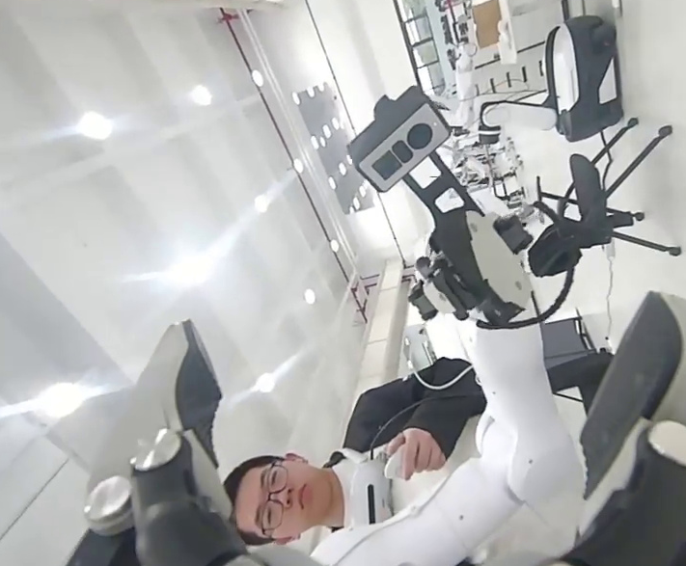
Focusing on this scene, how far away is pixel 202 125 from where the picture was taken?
19.005 ft

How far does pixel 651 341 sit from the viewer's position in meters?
0.078

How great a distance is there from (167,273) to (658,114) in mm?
4555

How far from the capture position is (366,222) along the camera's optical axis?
7.427 meters

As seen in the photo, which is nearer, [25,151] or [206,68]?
[25,151]

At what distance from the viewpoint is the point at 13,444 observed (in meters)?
4.113

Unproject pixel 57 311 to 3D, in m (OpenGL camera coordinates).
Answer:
(-2.431, -0.262, -4.157)

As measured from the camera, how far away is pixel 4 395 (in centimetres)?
413.5

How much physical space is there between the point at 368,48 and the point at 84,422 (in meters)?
5.928

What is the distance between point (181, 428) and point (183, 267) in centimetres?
523.6

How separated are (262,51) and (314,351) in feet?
15.353

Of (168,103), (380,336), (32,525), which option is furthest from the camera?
(380,336)

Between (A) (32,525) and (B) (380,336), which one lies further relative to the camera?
(B) (380,336)

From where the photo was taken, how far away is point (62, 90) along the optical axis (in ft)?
15.159

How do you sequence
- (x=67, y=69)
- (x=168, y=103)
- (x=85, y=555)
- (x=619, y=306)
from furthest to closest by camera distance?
(x=168, y=103)
(x=67, y=69)
(x=619, y=306)
(x=85, y=555)

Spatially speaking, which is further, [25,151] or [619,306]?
[25,151]

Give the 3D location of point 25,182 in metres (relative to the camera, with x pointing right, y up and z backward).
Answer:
(-2.666, 0.854, -4.174)

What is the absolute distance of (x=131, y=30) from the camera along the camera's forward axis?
5364mm

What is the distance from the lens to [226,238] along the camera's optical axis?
5.635 metres

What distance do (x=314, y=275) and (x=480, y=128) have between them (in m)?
4.263

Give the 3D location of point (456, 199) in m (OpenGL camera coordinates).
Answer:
(0.097, 0.069, -0.350)

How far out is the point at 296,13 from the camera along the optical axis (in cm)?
659.1

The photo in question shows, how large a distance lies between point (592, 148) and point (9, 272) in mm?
4758
